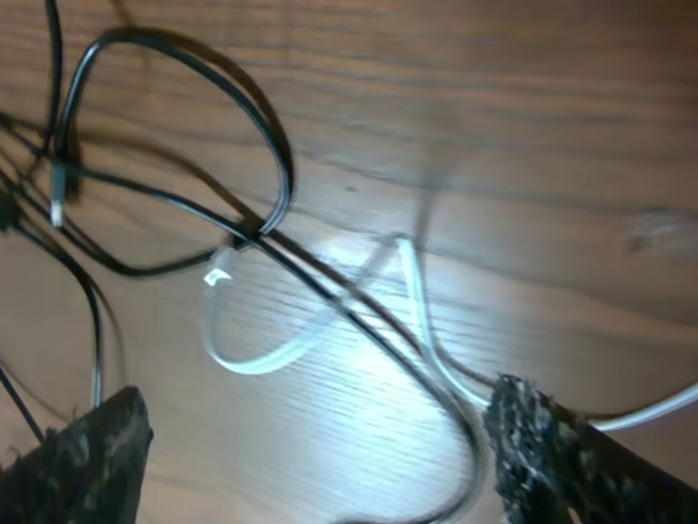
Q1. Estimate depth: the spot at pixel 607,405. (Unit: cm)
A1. 19.1 centimeters or so.

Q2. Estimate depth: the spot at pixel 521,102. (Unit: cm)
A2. 15.8 centimeters or so.

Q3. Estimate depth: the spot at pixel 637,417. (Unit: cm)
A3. 18.8 centimeters or so.

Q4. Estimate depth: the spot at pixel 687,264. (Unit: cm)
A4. 16.2 centimeters or so.

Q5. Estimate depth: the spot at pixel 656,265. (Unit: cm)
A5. 16.5 centimeters or so.

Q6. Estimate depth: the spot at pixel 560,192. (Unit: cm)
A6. 16.5 centimeters or so.

